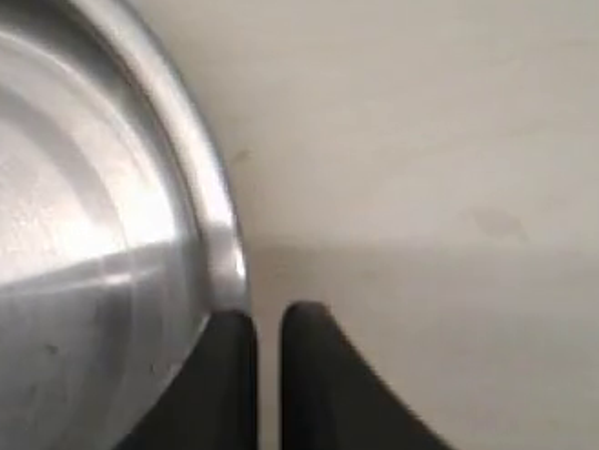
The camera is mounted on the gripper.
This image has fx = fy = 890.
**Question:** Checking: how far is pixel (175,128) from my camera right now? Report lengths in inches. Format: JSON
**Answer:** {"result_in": 6.5}

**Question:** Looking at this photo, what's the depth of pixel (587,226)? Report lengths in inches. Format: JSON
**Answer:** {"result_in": 8.1}

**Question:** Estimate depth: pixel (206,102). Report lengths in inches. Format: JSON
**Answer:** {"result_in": 8.2}

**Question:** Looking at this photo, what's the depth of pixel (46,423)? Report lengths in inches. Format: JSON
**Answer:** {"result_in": 8.2}

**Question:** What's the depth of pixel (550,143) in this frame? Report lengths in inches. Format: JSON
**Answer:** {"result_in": 8.1}

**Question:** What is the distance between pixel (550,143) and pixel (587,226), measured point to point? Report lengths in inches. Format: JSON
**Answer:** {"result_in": 0.8}

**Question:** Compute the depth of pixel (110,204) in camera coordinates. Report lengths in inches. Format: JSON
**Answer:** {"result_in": 8.2}

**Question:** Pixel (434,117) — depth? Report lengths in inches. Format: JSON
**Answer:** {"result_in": 8.2}

